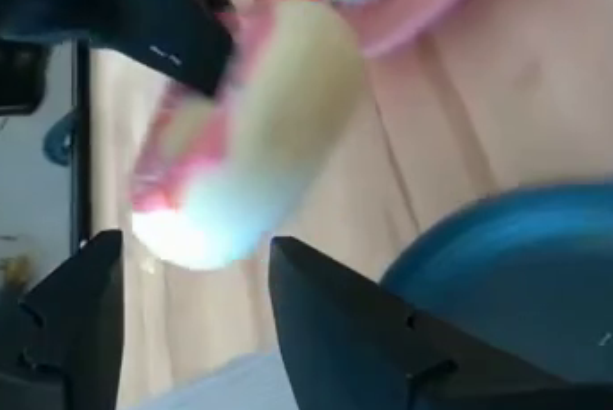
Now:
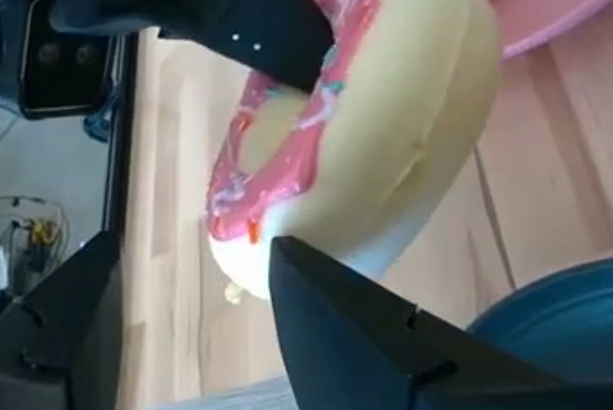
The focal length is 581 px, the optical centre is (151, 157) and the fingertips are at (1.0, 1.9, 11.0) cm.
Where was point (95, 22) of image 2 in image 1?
[34, 31]
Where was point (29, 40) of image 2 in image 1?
out of view
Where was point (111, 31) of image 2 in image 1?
[47, 39]
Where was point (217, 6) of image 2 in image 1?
[142, 23]
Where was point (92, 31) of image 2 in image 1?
[30, 39]
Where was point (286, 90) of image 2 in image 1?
[197, 93]
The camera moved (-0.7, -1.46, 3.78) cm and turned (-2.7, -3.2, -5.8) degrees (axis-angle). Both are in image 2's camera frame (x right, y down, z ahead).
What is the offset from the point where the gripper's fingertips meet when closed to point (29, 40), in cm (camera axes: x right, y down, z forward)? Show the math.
Same point in image 1: out of view, so can't triangulate
Estimated depth ~ 20.1 cm
Right of the camera = (x - centre x) * depth / focal length = (29 - 151) * 20.1 / 581 = -4.2 cm
Down from the camera = (y - centre y) * depth / focal length = (40 - 157) * 20.1 / 581 = -4.0 cm
From the fingertips = (right, down, depth) - fingertips = (-4.2, -4.0, 20.1) - (1.0, 1.9, 11.0) = (-5.2, -5.9, 9.1) cm
Is that point where the fingertips would close? no
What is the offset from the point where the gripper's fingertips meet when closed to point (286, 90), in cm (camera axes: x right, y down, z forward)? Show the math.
Same point in image 1: (197, 93)
Lens distortion: small
With the camera's turn undone = (197, 93) rotated by (2.7, 3.2, 5.8) degrees = (238, 71)
Parallax in x = 238 - 286 = -48 px
Pixels from centre = 238 - 151 = 87 px
Depth = (focal length * move right - pixels from centre * move ahead) / parallax = (581 * (-0.7) - 87 * 3.78) / (-48) = (-406.7 - 328.86) / (-48) = -735.56 / (-48) = 15.3 cm
Right of the camera = (x - centre x) * depth / focal length = (286 - 151) * 15.3 / 581 = 3.6 cm
Down from the camera = (y - centre y) * depth / focal length = (90 - 157) * 15.3 / 581 = -1.8 cm
From the fingertips = (right, down, depth) - fingertips = (3.6, -1.8, 15.3) - (1.0, 1.9, 11.0) = (2.6, -3.7, 4.3) cm
Is that point where the fingertips would close? no
